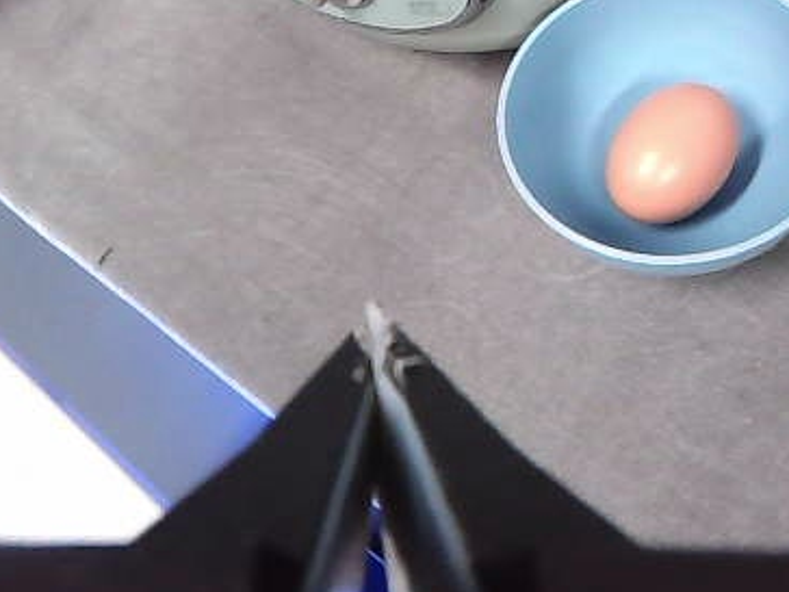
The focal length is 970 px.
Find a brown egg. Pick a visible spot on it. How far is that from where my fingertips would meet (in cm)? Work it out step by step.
Where the fingertips would meet: at (378, 355), depth ≈ 13.4 cm
Brown egg: at (670, 155), depth ≈ 35.5 cm
Ahead = object depth - fingertip depth = 35.5 - 13.4 = 22.1 cm
Right of the fingertips ≈ 10.6 cm
Down from the fingertips ≈ -3.0 cm
Total distance = sqrt(ahead^2 + right^2 + down^2) = sqrt(22.1^2 + 10.6^2 + (-3.0)^2) = 24.7 cm
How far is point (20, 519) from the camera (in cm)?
42.0
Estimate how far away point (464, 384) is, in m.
0.378
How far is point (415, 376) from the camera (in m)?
0.113
